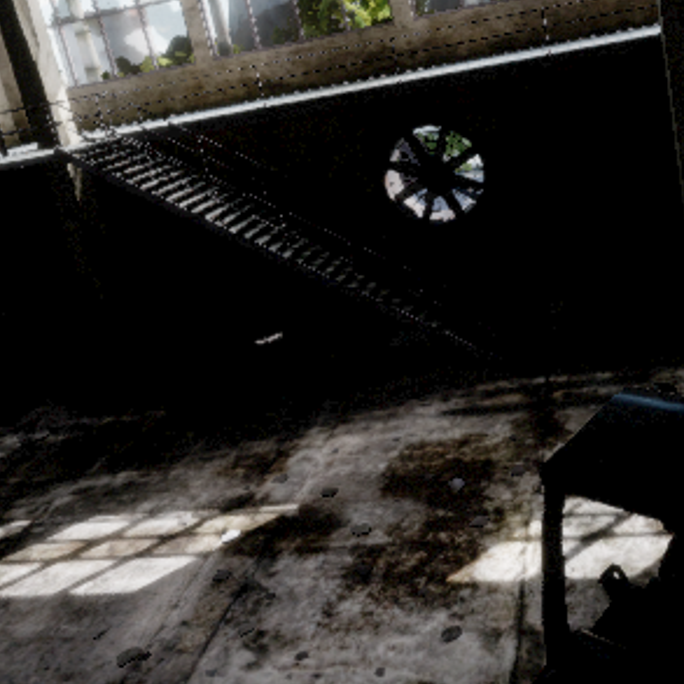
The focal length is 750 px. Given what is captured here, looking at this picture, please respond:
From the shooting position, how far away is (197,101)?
14.8 m

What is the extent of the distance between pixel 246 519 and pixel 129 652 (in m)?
1.79

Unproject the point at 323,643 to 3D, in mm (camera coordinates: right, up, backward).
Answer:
(-82, -2395, -6880)

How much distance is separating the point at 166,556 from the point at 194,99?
368 inches

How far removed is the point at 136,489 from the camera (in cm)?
1013

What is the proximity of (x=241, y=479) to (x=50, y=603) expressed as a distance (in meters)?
2.22

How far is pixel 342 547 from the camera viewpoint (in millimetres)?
7944

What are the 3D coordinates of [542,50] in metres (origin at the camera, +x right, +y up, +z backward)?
(3.33, 4.82, -11.41)

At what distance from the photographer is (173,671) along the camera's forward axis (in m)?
7.11

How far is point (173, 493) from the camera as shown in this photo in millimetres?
9790

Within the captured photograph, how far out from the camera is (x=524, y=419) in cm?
916

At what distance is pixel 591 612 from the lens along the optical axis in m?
6.28

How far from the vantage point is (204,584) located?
8.04m

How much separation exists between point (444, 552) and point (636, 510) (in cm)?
397

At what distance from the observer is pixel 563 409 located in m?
9.10

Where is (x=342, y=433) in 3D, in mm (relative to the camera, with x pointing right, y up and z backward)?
(72, -1074, -10043)

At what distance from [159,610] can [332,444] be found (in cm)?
276

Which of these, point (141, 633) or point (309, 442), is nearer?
point (141, 633)

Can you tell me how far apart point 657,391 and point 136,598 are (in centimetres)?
565
